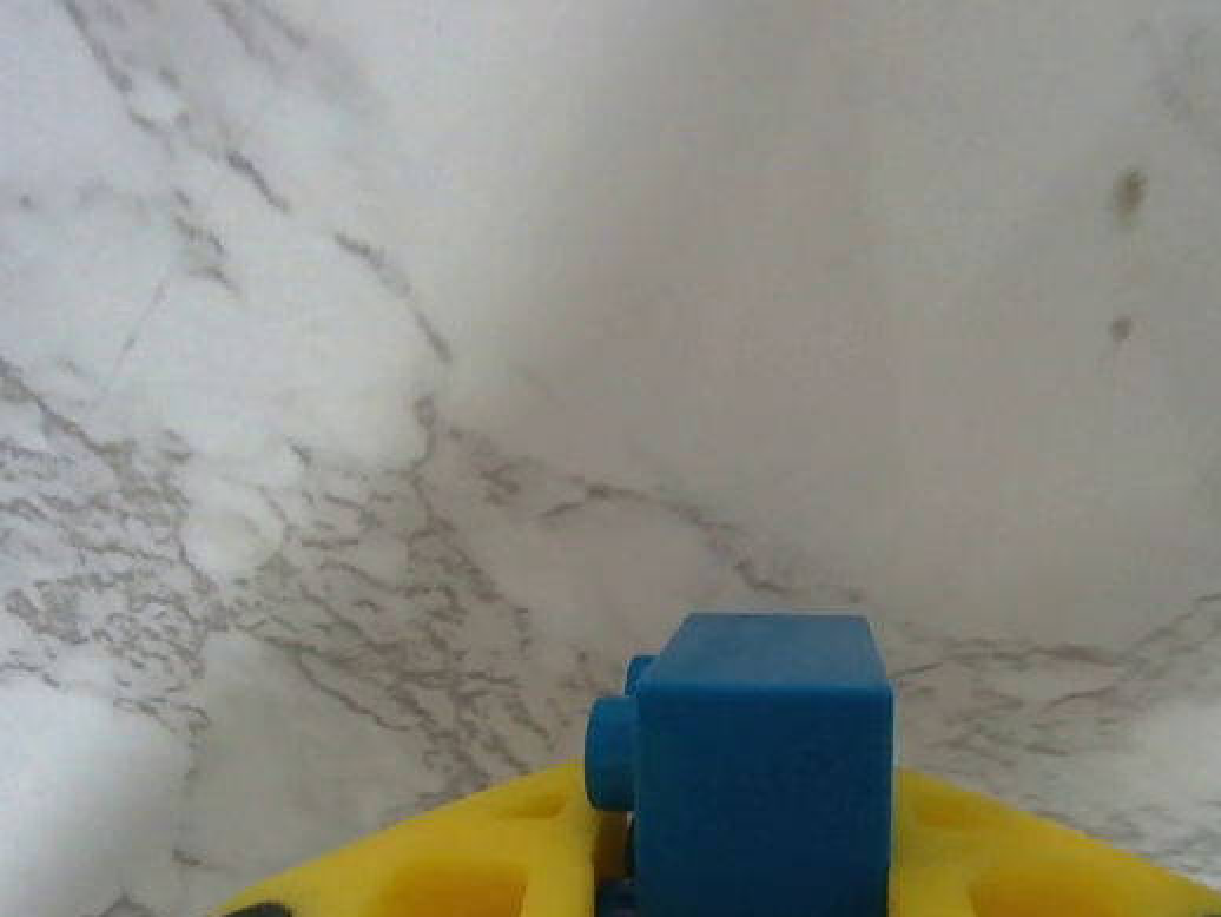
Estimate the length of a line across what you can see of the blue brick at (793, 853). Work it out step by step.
Actual size ≈ 2.0 cm
Opposite edges: (628, 853), (889, 853)
Apparent size = 889 − 628 = 261 px
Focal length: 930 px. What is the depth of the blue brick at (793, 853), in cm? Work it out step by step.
Depth = focal length × actual size ÷ apparent size = 930 × 2.0 ÷ 261 = 7.1 cm
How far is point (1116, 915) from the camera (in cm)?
6.5
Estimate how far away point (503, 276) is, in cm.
11.1
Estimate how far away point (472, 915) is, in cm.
7.3
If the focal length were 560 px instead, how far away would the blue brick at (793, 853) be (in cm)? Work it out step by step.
Depth = focal length × actual size ÷ apparent size = 560 × 2.0 ÷ 261 = 4.3 cm
